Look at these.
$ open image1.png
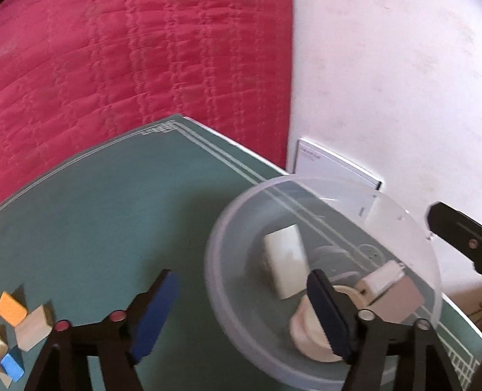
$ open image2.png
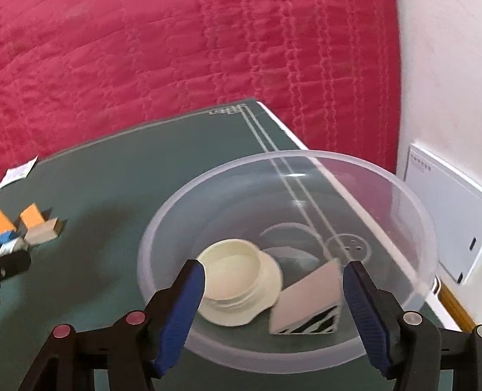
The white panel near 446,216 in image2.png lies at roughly 0.660 meters from the camera.
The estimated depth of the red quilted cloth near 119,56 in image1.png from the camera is 0.388 meters.
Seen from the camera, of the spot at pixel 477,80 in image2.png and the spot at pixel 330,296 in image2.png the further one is the spot at pixel 477,80 in image2.png.
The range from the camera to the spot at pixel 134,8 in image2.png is 0.520 meters.
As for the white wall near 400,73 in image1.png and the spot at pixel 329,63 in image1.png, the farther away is the spot at pixel 329,63 in image1.png.
